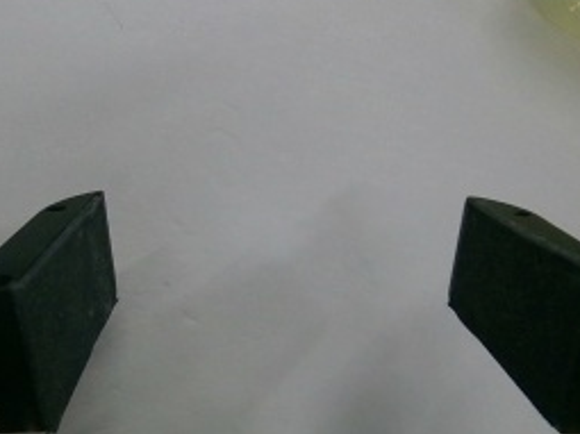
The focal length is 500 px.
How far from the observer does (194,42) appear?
0.524 feet

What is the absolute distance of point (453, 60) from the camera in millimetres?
198

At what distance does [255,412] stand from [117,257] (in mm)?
49

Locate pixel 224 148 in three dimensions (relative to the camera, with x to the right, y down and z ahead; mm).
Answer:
(-19, -20, 143)

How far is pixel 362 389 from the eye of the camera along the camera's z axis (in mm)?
120

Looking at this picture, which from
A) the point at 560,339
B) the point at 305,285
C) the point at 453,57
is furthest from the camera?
the point at 453,57

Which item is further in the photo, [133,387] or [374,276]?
[374,276]

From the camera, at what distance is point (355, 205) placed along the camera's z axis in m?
0.148

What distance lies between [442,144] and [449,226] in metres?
0.033

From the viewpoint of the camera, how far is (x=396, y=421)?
119 millimetres

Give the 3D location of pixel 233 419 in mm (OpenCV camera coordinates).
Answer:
(-13, 45, 107)

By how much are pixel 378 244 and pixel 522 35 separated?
0.445 ft

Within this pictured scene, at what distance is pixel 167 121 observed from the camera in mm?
141

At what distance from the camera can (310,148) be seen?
0.153 meters

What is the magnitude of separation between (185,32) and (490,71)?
0.390ft

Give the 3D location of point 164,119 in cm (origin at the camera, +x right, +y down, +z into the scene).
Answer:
(-3.6, -2.8, 14.1)

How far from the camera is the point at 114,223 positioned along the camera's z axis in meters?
0.121

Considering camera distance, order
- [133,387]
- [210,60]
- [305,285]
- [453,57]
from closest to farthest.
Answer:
[133,387] < [305,285] < [210,60] < [453,57]

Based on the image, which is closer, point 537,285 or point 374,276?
point 537,285

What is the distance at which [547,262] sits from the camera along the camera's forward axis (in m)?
0.081

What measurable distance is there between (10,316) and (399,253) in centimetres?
10.6

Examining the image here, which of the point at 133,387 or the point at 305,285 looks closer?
the point at 133,387
